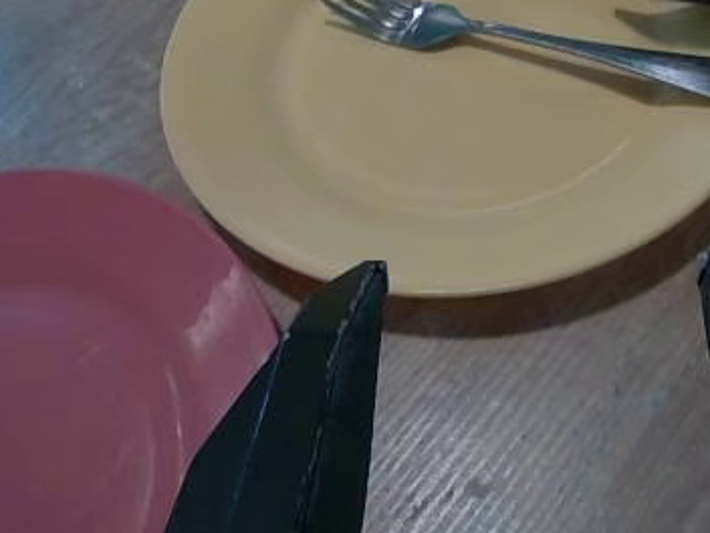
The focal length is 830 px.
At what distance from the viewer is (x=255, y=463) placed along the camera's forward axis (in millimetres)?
75

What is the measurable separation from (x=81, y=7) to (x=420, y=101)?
17.7 centimetres

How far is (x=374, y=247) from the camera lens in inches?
10.18

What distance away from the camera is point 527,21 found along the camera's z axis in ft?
1.004

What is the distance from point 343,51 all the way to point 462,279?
118 millimetres

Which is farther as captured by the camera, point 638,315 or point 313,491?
point 638,315

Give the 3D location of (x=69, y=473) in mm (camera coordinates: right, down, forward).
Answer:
(-80, 58, 256)

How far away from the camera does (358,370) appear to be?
9.1 centimetres

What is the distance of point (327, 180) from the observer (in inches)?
11.09

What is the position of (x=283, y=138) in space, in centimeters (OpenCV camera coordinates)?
(-2.4, -4.5, 29.3)

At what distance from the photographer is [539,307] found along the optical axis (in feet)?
0.827

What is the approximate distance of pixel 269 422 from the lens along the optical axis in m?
0.078

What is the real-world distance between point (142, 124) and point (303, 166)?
3.30 inches

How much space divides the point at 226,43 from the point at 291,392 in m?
0.258

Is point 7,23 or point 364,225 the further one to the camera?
point 7,23

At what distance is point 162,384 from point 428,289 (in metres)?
0.084

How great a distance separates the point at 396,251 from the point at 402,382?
3.9 centimetres

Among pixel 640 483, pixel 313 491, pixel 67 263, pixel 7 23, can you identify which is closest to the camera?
pixel 313 491

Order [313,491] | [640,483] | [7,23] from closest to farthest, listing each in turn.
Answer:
[313,491]
[640,483]
[7,23]

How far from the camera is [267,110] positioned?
30.0 centimetres

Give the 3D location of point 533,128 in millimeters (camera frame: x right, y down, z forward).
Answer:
(62, -47, 280)

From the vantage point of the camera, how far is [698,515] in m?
0.218

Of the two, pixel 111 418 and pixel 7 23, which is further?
pixel 7 23
